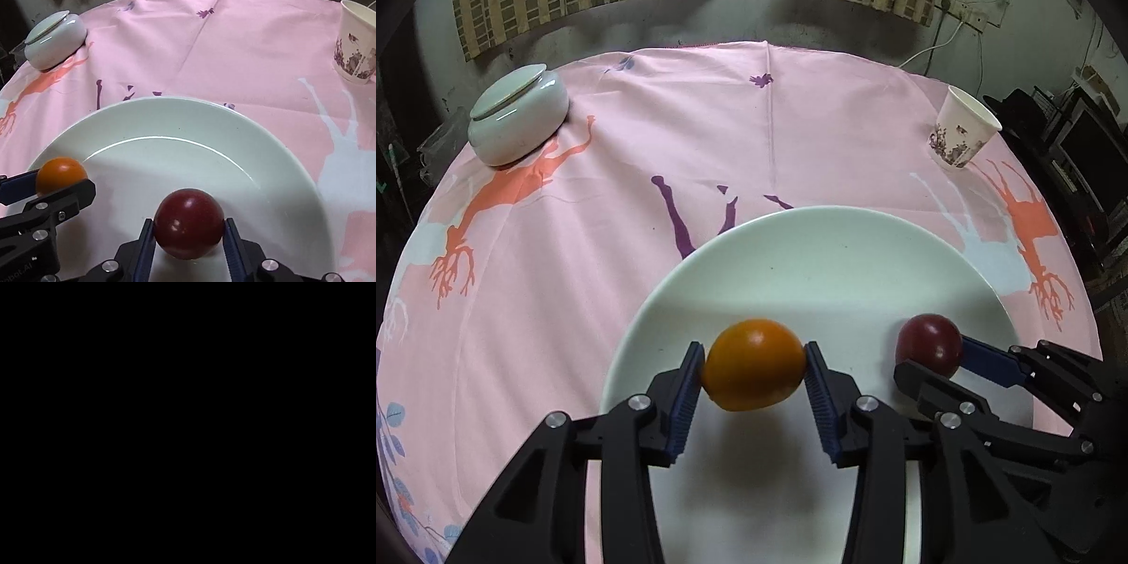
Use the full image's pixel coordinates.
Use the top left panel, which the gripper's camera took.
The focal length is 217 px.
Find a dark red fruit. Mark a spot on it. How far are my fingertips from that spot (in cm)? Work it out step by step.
Where the fingertips would meet: pixel (192, 229), depth ≈ 12.9 cm
Dark red fruit: pixel (190, 224), depth ≈ 10.6 cm
Forward = object depth - fingertip depth = 10.6 - 12.9 = -2.3 cm
Right of the fingertips ≈ -0.1 cm
Down from the fingertips ≈ -1.0 cm
Straight-line distance = √(forward² + right² + down²) = √((-2.3)² + (-0.1)² + (-1.0)²) = 2.5 cm
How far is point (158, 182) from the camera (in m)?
0.162
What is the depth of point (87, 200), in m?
0.132
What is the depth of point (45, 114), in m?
0.247
